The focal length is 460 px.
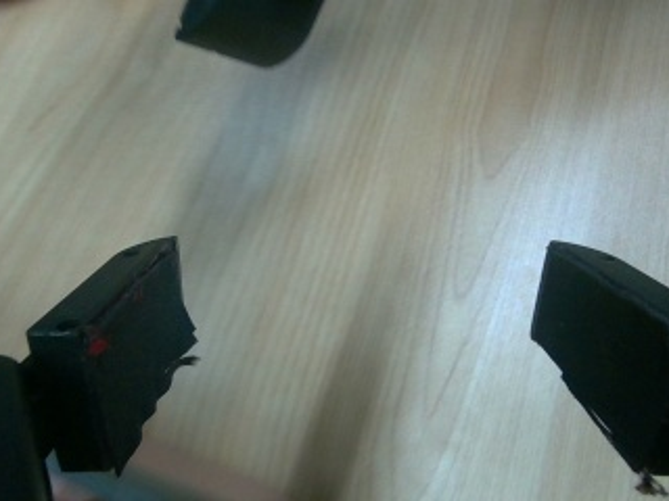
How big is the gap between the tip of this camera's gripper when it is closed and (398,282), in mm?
87

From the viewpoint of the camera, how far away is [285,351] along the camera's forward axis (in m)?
0.190

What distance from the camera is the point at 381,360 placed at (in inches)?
7.42

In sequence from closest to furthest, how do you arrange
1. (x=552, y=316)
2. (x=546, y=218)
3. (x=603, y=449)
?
1. (x=552, y=316)
2. (x=603, y=449)
3. (x=546, y=218)

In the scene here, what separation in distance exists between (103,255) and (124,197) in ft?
0.097

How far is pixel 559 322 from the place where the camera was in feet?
0.301

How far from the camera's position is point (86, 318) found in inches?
2.60

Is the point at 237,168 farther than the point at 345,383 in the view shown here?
Yes

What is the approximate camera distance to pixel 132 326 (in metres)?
0.076

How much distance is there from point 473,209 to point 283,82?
11.3 cm

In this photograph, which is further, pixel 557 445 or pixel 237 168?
pixel 237 168

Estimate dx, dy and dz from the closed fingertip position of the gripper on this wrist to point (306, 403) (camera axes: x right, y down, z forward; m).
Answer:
(-0.017, 0.055, 0.070)

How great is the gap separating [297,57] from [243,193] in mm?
80

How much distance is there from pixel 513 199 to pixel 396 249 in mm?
59

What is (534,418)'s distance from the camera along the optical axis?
18.1 centimetres

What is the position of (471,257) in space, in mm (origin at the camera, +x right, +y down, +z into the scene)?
(60, 3, 201)

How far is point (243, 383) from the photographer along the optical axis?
18.6 cm

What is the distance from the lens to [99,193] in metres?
0.213

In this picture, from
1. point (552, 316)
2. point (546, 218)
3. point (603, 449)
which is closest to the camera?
point (552, 316)

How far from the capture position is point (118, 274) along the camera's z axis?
0.081 metres

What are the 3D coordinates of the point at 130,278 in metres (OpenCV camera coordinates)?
(-0.036, 0.005, 0.079)

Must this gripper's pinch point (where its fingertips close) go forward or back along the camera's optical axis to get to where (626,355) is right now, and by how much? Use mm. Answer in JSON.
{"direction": "back", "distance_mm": 39}

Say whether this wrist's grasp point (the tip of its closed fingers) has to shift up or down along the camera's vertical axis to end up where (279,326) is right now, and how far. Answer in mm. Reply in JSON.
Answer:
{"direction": "down", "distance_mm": 25}

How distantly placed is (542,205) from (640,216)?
43 mm

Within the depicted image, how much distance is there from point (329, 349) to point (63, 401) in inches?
5.19

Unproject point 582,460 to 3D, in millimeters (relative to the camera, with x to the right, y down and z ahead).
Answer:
(95, 81, 176)
